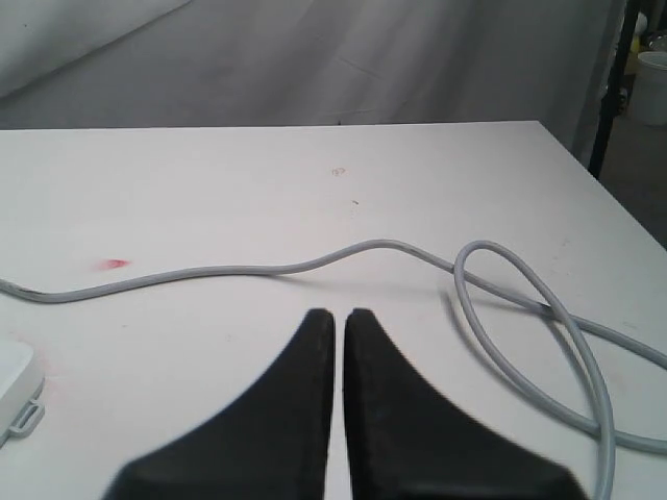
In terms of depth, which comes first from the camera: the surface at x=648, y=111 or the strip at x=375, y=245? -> strip at x=375, y=245
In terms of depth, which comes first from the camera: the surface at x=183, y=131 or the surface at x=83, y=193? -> surface at x=83, y=193
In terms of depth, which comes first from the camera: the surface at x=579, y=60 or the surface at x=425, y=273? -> surface at x=425, y=273
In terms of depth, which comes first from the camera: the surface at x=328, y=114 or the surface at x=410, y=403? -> surface at x=410, y=403
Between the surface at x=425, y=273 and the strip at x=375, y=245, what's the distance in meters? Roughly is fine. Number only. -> 0.05
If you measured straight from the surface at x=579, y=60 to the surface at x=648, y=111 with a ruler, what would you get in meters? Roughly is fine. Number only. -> 1.87
